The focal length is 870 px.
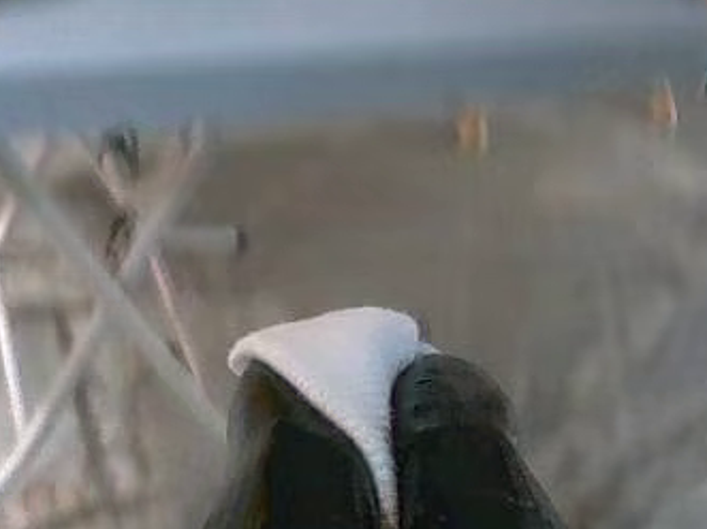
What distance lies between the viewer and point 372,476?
0.07 meters

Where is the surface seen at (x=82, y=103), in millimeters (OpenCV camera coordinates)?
(-141, -83, 450)

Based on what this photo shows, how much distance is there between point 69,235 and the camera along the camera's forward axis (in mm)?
731

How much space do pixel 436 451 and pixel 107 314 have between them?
0.77 meters

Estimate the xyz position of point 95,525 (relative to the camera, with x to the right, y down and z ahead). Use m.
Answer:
(-0.310, 0.313, 0.998)

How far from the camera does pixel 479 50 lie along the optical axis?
54.4cm

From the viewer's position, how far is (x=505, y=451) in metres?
0.07

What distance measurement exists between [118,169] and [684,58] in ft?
1.84

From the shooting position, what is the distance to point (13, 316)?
4.010 feet

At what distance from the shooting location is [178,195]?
0.78 meters

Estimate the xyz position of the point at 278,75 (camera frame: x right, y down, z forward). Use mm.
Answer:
(-43, -104, 492)

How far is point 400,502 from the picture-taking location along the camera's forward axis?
0.226ft

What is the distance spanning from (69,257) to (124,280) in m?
0.08

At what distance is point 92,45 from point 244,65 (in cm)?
8.0

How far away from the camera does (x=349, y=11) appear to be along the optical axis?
54.1 centimetres

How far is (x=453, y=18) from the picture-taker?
1.833ft
